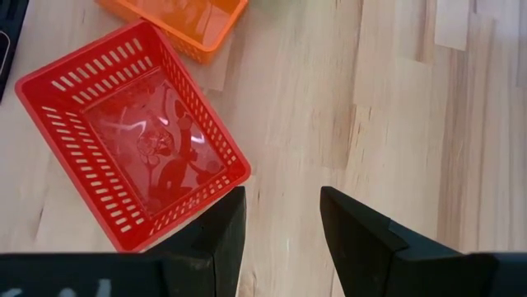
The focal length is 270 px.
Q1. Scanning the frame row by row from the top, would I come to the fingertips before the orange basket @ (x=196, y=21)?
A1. no

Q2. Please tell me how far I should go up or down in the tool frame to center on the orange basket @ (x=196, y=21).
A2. 82 mm up

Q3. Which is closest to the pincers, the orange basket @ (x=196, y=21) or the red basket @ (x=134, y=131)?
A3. red basket

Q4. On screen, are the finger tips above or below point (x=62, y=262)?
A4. above

